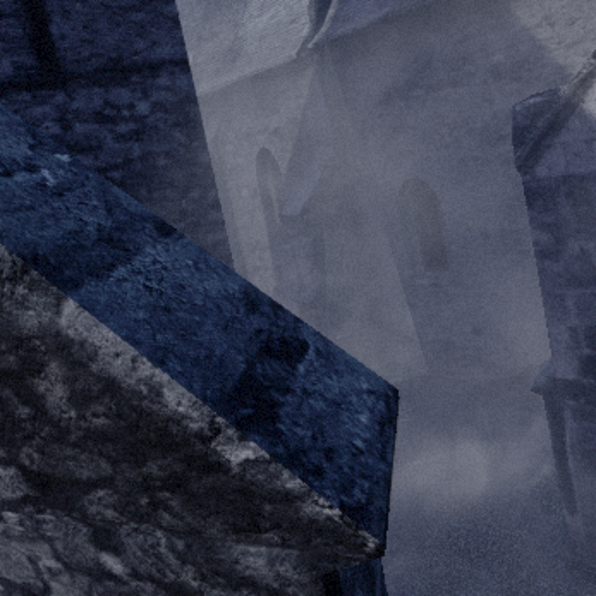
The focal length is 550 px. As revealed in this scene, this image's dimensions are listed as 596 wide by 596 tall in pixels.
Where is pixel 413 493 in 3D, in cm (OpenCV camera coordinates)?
(164, 283, 912)

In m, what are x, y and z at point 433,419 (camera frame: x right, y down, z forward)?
(2.37, 2.11, 10.91)

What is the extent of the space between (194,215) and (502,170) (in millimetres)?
6372

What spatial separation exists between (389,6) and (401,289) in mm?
5723

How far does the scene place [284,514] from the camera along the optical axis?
1345 mm

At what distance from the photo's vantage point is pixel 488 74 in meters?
9.12

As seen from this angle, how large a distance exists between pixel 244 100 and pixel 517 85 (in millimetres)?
6688

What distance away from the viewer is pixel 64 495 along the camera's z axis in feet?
5.00

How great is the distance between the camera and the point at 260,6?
13.1 metres

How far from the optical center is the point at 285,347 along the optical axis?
171 cm

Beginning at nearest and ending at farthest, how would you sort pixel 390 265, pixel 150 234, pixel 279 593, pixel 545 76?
pixel 279 593, pixel 150 234, pixel 545 76, pixel 390 265

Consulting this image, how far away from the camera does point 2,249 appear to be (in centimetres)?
129

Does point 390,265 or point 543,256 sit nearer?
point 543,256

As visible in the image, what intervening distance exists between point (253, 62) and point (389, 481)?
12.4 meters

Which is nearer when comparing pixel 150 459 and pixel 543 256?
pixel 150 459

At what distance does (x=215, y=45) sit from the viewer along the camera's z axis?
565 inches

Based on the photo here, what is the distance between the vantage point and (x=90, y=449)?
1440 mm

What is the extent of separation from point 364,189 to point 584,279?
6.46m

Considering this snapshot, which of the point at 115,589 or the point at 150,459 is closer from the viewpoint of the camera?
the point at 150,459

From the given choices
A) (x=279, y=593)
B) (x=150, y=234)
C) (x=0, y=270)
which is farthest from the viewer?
(x=150, y=234)

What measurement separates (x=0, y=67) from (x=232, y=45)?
1082cm

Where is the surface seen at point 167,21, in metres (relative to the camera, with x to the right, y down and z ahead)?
(-1.22, -2.62, 4.76)

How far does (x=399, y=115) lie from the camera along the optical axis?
10630mm
